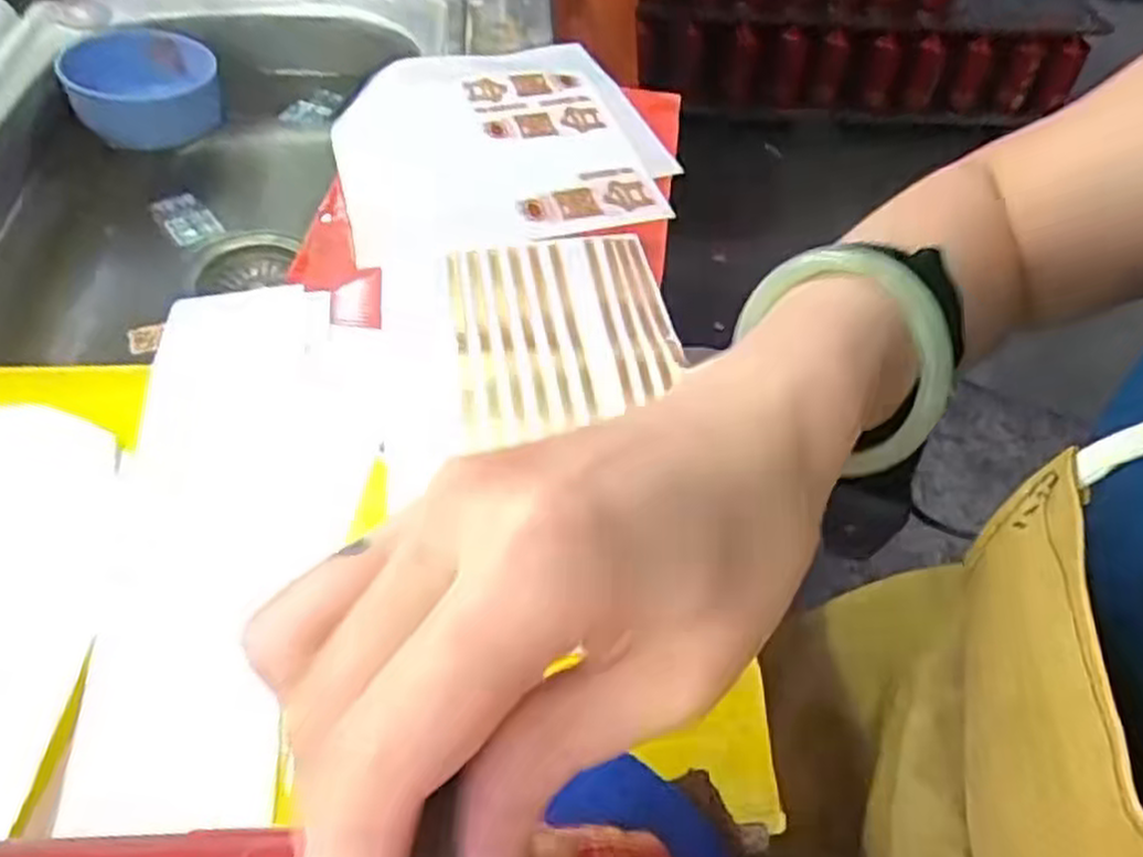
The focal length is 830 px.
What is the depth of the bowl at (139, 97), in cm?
67.6
